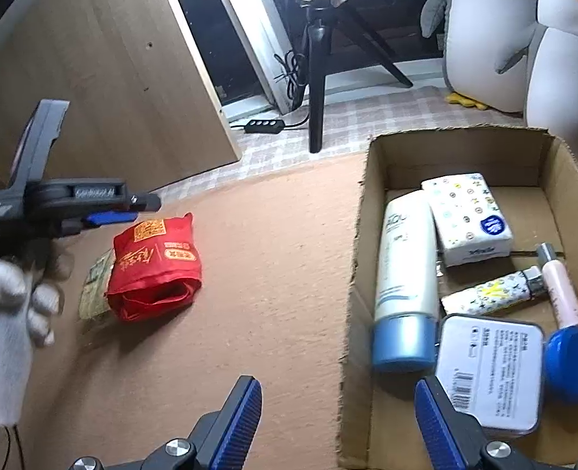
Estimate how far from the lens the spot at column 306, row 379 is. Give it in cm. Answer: 22.8 cm.
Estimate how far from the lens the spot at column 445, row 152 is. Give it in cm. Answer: 26.5 cm.
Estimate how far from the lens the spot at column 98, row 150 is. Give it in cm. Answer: 47.8 cm.
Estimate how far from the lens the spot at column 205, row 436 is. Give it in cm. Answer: 7.8 cm.
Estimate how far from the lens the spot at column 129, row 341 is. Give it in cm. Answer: 32.4 cm.
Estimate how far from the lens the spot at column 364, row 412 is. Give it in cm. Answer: 17.3 cm.
